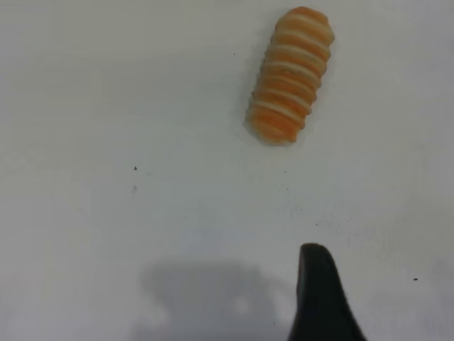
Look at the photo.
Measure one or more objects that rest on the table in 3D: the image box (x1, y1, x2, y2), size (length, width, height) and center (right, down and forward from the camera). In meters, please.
1. orange ridged pastry: [248, 7, 334, 144]; [0.140, 0.060, 0.042]; [0.064, -0.094, 0.444] m

